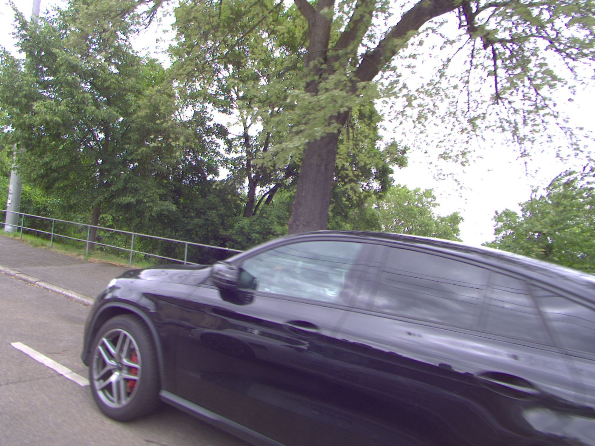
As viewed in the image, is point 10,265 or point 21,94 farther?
point 21,94

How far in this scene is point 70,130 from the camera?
31.9ft

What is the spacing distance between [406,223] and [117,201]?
38.6 metres

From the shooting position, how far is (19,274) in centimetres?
756

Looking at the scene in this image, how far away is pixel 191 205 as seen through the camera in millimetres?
14991

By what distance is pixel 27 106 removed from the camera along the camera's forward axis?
9.60 metres

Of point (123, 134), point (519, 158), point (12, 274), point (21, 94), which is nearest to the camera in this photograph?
point (519, 158)

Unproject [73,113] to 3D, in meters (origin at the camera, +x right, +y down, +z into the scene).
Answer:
(-7.23, -3.40, 11.60)

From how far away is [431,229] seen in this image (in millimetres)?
43370

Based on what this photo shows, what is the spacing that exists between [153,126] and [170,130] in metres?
0.58

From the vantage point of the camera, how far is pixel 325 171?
7.60m

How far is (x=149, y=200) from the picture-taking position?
35.6 feet

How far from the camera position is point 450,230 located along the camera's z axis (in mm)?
44576

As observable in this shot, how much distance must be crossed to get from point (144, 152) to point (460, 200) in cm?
922

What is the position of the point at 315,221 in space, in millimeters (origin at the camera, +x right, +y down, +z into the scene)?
(357, -25, 7514)

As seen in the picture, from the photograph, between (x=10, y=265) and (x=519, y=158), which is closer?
(x=519, y=158)

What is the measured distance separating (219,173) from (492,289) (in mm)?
18928

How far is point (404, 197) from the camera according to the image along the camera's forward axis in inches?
1761

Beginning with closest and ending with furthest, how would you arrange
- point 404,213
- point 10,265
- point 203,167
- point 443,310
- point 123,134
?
point 443,310 < point 10,265 < point 123,134 < point 203,167 < point 404,213

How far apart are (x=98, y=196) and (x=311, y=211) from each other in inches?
291

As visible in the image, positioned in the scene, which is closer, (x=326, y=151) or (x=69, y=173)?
(x=326, y=151)

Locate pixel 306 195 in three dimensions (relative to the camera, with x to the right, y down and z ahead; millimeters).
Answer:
(184, -540, 7510)

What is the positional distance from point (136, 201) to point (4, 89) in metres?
4.22
